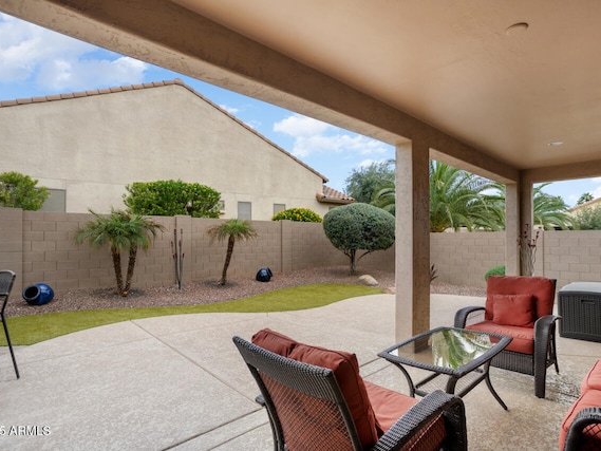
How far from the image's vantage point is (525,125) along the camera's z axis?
15.5 feet

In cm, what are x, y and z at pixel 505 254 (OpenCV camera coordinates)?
(514, 72, 855)

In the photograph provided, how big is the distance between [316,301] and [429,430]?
20.1 ft

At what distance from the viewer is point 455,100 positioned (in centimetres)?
387

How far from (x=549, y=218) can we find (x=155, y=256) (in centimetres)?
1218

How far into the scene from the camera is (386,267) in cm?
1231

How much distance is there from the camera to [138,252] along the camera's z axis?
8.30m

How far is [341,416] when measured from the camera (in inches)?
55.6

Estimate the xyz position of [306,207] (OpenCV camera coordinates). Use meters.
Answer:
(0.31, -0.84, 16.39)

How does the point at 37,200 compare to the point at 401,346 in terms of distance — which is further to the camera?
the point at 37,200

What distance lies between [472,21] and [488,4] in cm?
19

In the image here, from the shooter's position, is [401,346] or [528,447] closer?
[528,447]

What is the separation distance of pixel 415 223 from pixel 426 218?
0.26 meters

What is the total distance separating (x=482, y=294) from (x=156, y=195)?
931 cm

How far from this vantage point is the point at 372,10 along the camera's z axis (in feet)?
7.69

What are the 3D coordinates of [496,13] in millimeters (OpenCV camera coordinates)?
(1359, -1467, 2359)

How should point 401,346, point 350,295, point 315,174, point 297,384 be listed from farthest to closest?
point 315,174, point 350,295, point 401,346, point 297,384

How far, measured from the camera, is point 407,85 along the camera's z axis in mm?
3492

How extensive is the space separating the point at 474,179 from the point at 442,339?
942 cm

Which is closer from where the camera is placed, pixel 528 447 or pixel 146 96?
pixel 528 447

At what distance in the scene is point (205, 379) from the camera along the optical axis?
3567 millimetres

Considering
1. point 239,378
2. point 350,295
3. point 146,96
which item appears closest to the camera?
point 239,378

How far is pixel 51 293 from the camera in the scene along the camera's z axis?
6.79 m
